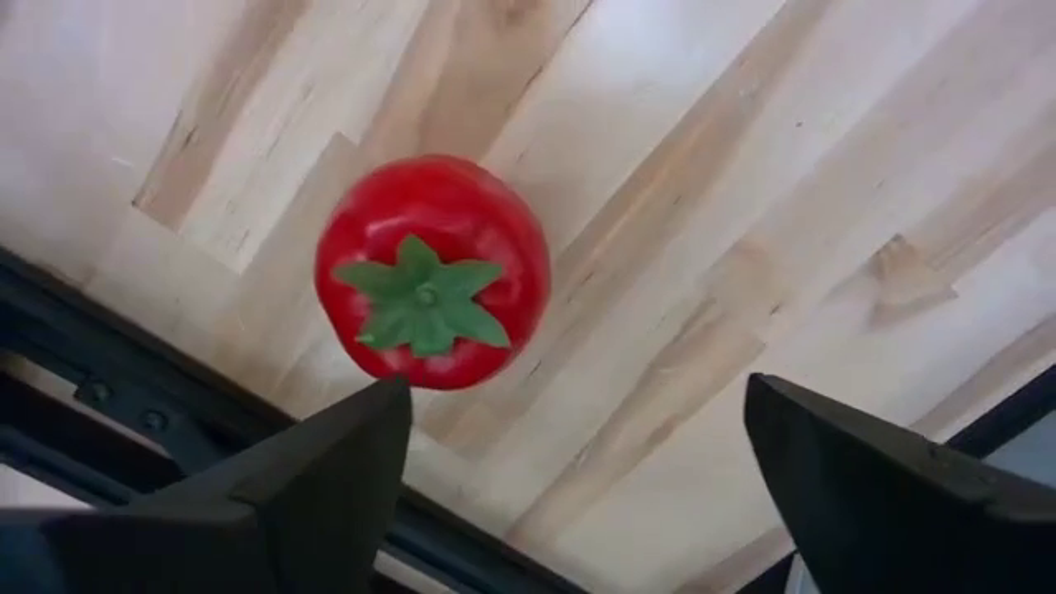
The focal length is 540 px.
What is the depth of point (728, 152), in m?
0.183
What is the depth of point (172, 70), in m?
0.172
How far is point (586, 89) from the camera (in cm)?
17.5
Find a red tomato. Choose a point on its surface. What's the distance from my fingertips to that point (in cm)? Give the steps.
Where the fingertips would meet: at (582, 395), depth ≈ 11.0 cm
Red tomato: at (431, 254), depth ≈ 13.3 cm
Ahead = object depth - fingertip depth = 13.3 - 11.0 = 2.3 cm
Right of the fingertips ≈ -3.5 cm
Down from the fingertips ≈ -3.1 cm
Total distance = √(ahead² + right² + down²) = √(2.3² + (-3.5)² + (-3.1)²) = 5.2 cm
